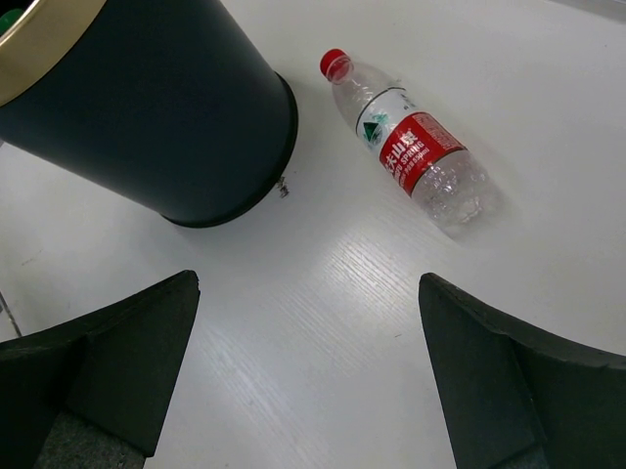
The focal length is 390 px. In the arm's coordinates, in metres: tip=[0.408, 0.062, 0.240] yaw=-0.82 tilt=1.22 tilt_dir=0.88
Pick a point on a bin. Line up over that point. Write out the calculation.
Bin: at (147, 107)
Spot straight below the gripper: (399, 328)
Gap right in the picture ≈ -0.152 m
Gap up in the picture ≈ 0.152 m
Picture right, in the arm's axes = (cos(yaw), sin(yaw)) = (cos(-0.82), sin(-0.82)) = (0.682, -0.731)
Picture up, in the arm's axes = (-sin(yaw), cos(yaw)) = (0.731, 0.682)
Move = gap right × picture right + gap up × picture up = -0.152 × (0.682, -0.731) + 0.152 × (0.731, 0.682) = (0.007, 0.215) m
Goal = tip + move = (0.408, 0.062) + (0.007, 0.215) = (0.415, 0.277) m
Length of the move = √(0.007² + 0.215²) = 0.215 m
Lined up already (within 0.02 m)? 0.215 ≥ 0.02, so no
